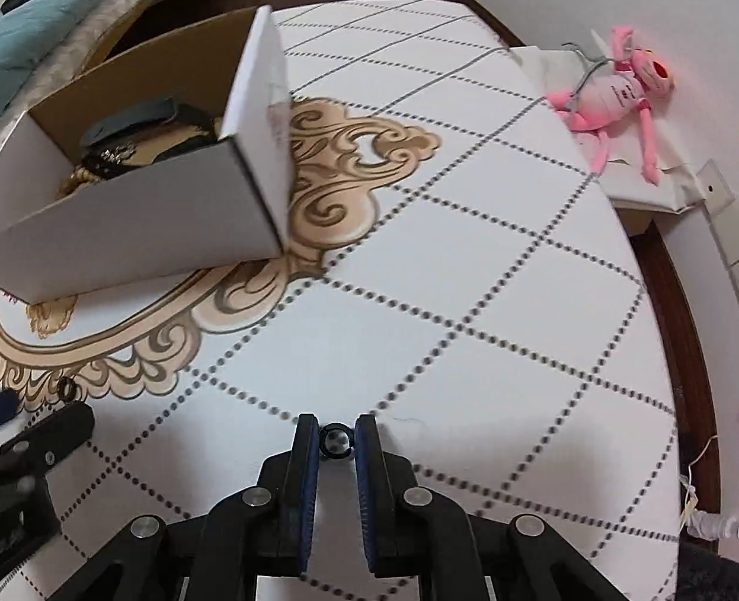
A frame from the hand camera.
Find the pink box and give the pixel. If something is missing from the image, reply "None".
None

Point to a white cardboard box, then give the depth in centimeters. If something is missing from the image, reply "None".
131,231, 12.1cm

